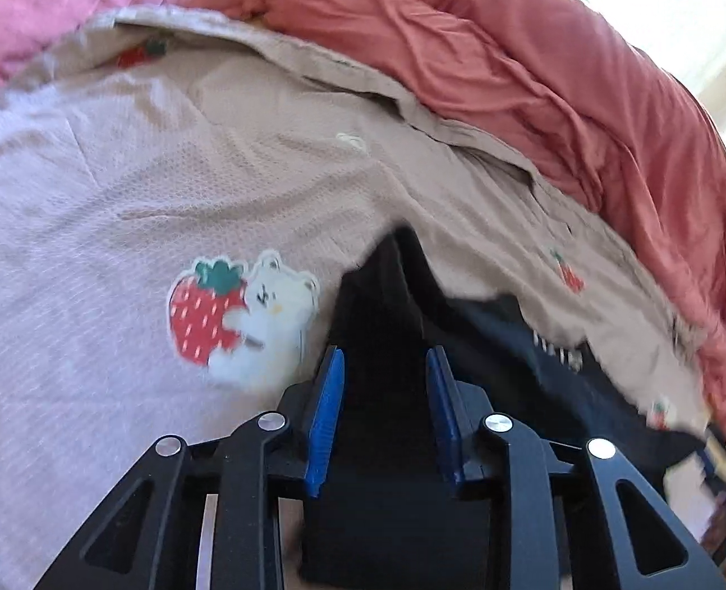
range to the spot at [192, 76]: 25 cm
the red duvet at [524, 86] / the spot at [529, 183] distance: 16 cm
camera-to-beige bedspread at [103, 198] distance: 18 cm
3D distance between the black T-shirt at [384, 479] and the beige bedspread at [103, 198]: 24 cm
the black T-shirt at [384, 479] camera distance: 16 cm
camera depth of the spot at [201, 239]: 20 cm
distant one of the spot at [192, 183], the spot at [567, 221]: the spot at [567, 221]
